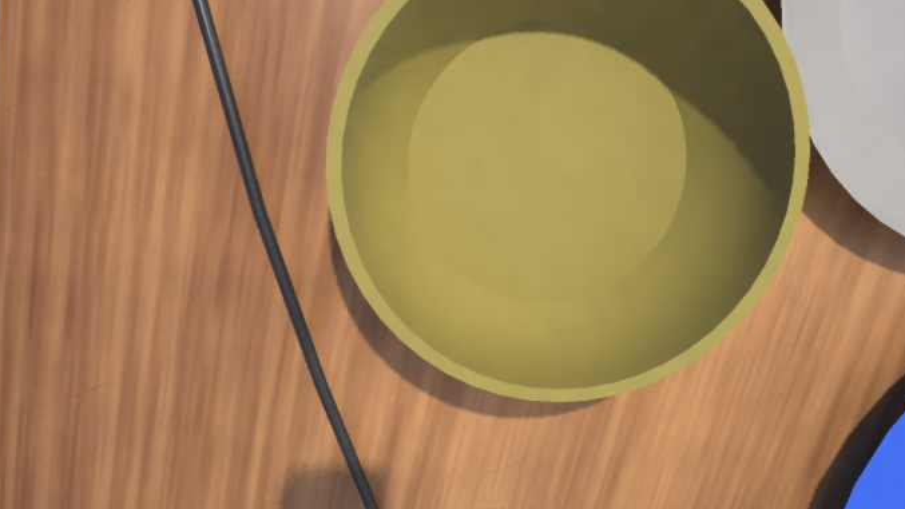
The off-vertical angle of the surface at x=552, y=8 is 43 deg.
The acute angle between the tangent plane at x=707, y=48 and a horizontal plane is 65 deg.
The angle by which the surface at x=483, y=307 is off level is 51 deg.
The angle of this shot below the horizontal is 78 deg.
